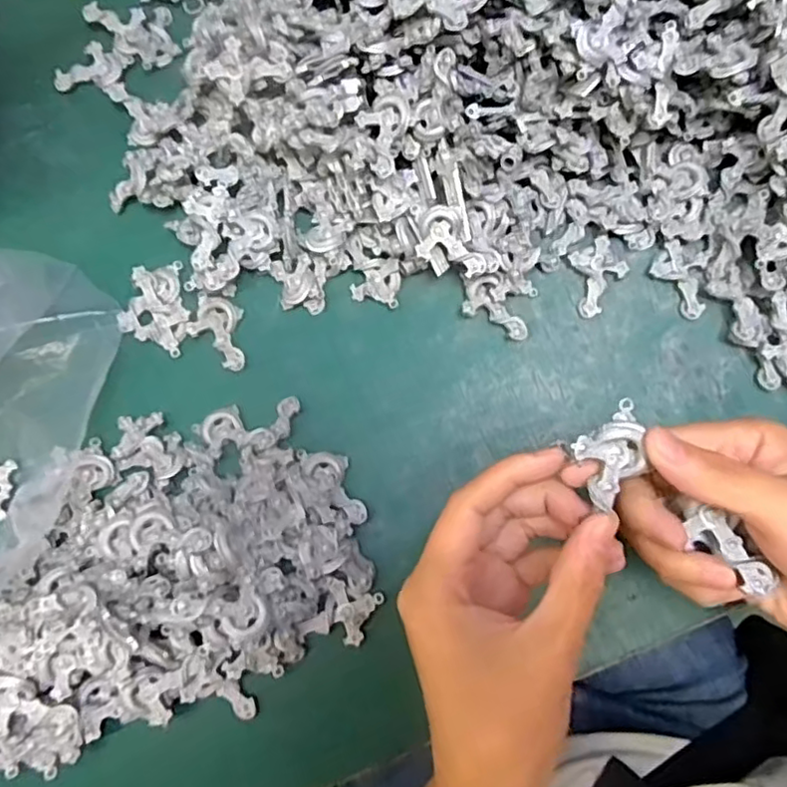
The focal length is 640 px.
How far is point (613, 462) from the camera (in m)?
0.227
